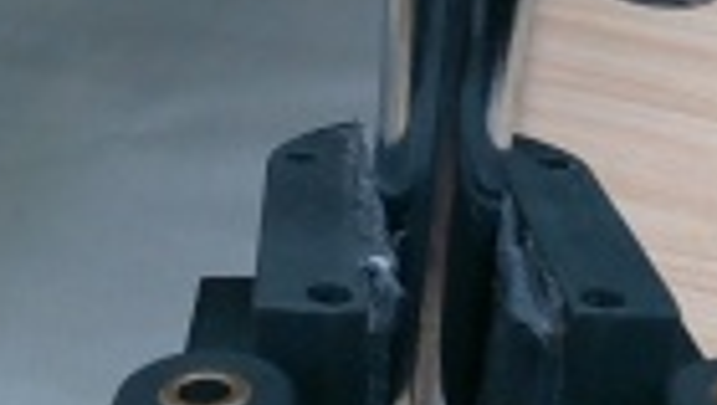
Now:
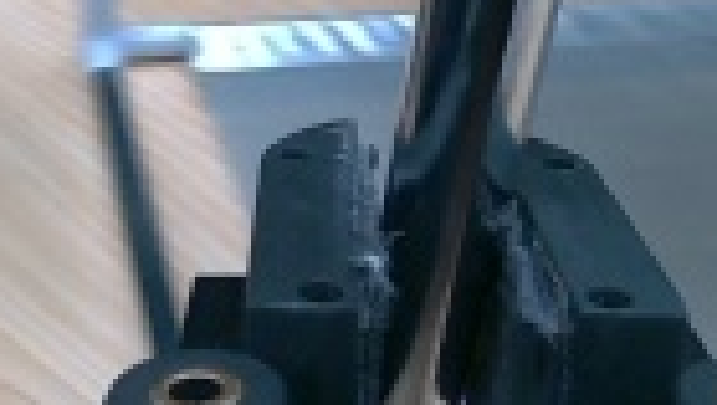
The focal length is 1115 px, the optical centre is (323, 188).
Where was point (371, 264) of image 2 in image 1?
on the gripper
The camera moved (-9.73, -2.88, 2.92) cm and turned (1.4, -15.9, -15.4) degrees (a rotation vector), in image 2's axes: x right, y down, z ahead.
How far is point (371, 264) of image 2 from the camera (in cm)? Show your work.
Same point in image 1: it moves with the camera, so can't triangulate
Depth ~ 8.6 cm
